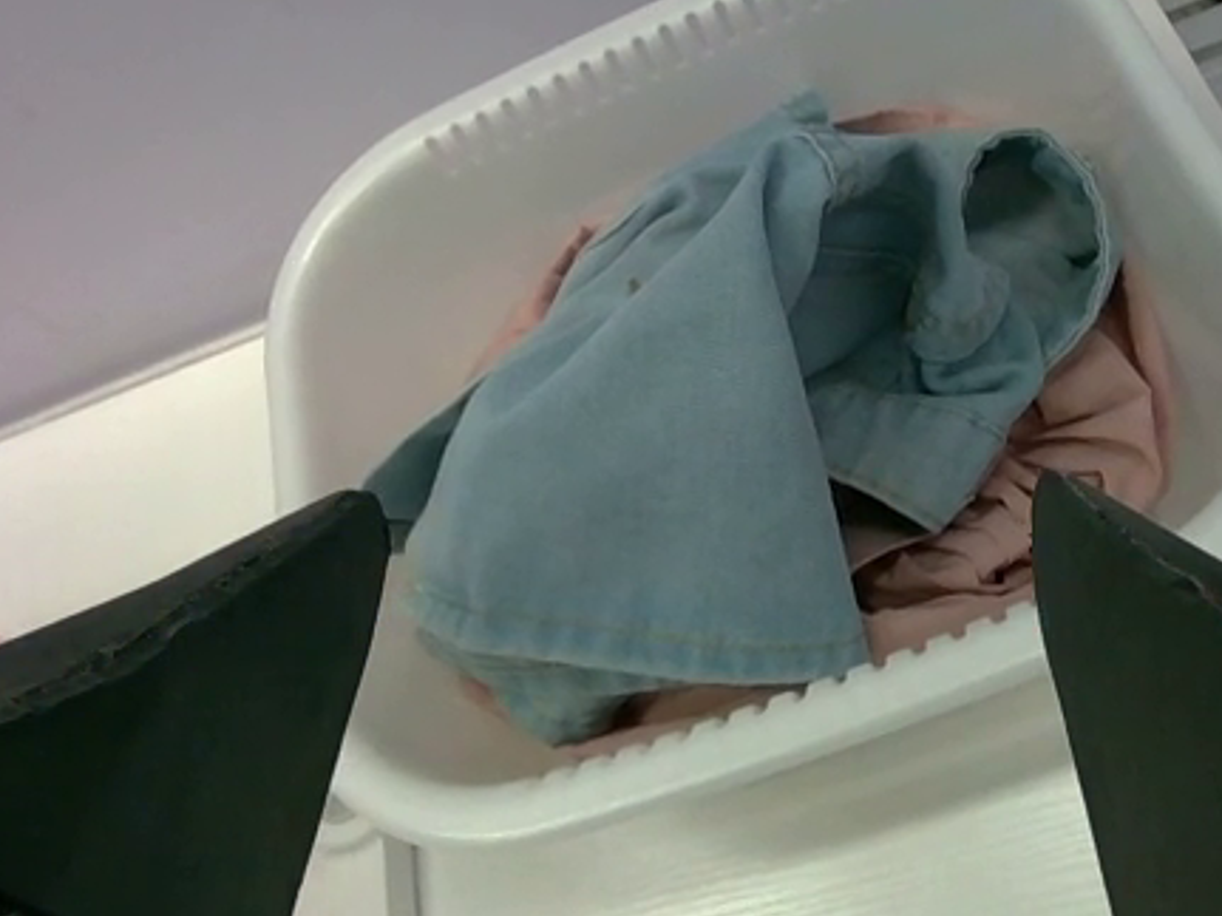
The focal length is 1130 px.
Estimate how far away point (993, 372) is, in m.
0.383
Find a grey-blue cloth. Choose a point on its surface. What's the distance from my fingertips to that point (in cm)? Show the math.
Where the fingertips would meet: at (703, 507), depth ≈ 14.9 cm
Grey-blue cloth: at (823, 310), depth ≈ 39.0 cm
Ahead = object depth − fingertip depth = 39.0 − 14.9 = 24.1 cm
Right of the fingertips ≈ 3.3 cm
Down from the fingertips ≈ -3.7 cm
Distance = √(ahead² + right² + down²) = √(24.1² + 3.3² + (-3.7)²) = 24.6 cm
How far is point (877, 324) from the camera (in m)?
0.410
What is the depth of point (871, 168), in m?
0.333
